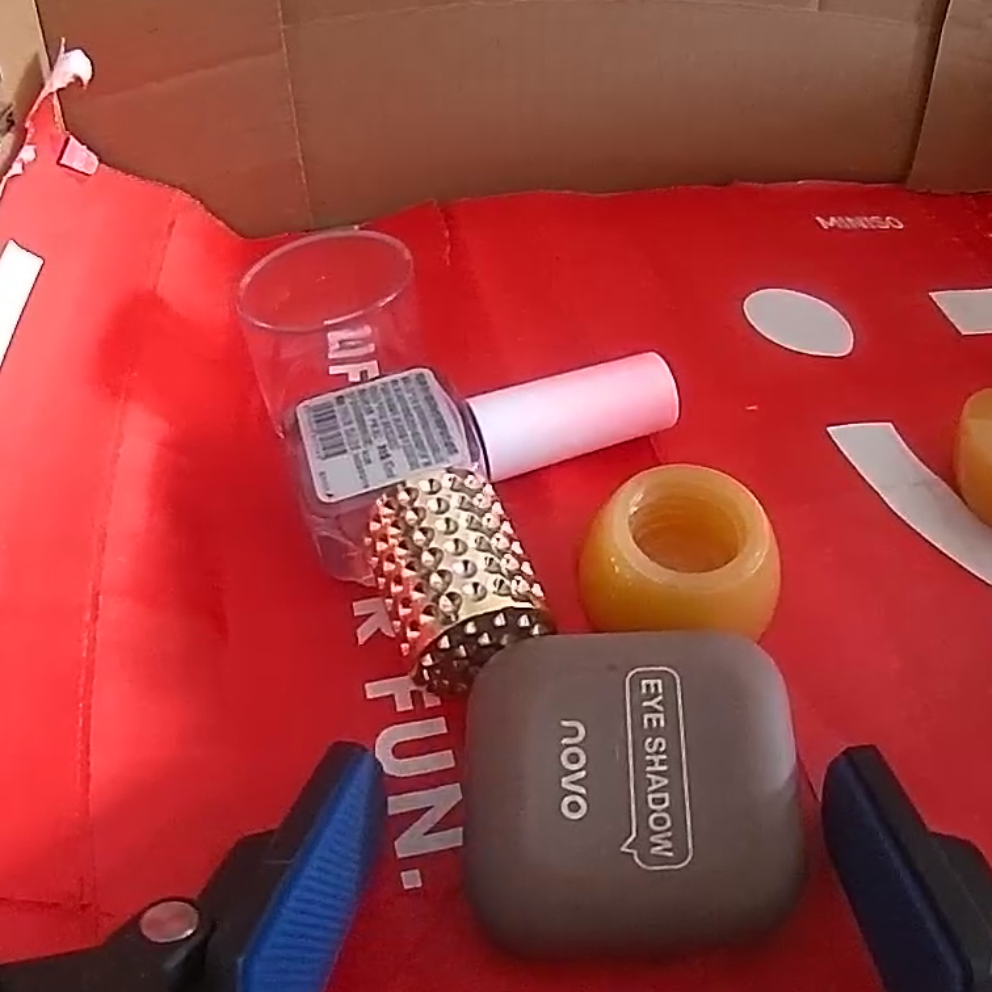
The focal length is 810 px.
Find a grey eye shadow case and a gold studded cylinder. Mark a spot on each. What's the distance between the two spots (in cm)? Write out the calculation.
Grey eye shadow case: at (634, 789), depth ~ 10.7 cm
Gold studded cylinder: at (454, 566), depth ~ 12.5 cm
Difference across the image ~ 4.1 cm
Depth difference = 12.5 - 10.7 = 1.8 cm
Straight-line distance = sqrt(difference across the image**2 + depth difference**2) = sqrt(4.1**2 + 1.8**2) = 4.5 cm
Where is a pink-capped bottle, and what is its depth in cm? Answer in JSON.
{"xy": [474, 429], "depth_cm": 14.8}
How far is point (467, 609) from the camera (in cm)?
12.0
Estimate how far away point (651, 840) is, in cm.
10.3
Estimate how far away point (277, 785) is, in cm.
12.1
